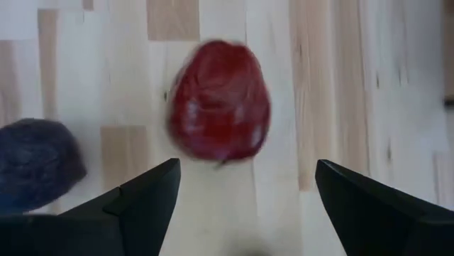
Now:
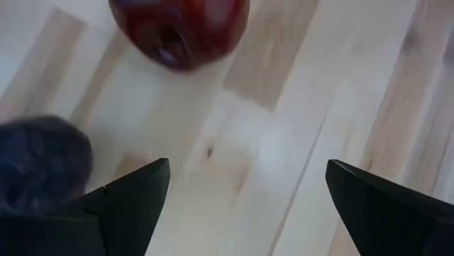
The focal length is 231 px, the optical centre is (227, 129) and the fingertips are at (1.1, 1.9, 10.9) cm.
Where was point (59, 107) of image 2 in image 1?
[29, 111]
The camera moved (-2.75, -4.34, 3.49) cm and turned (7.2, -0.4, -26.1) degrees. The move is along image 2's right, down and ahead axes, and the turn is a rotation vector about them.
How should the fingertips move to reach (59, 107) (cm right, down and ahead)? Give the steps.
Same point in image 1: (29, 111)
Lens distortion: small
Without the rotation = (29, 111) rotated by (-7.2, 0.4, 26.1) degrees = (57, 57)
Parallax in y = 57 - 107 = -50 px
Pixels from centre = 57 - 129 = -72 px
Depth = (focal length * move down - pixels from centre * move ahead) / parallax = (231 * (-4.34) - (-72) * 3.49) / (-50) = (-1002.54 - (-251.28)) / (-50) = -751.26 / (-50) = 15.0 cm
Right of the camera = (x - centre x) * depth / focal length = (59 - 227) * 15.0 / 231 = -10.9 cm
Down from the camera = (y - centre y) * depth / focal length = (107 - 129) * 15.0 / 231 = -1.4 cm
From the fingertips = (right, down, depth) - fingertips = (-10.9, -1.4, 15.0) - (1.1, 1.9, 10.9) = (-12.0, -3.3, 4.1) cm
Between the fingers? no
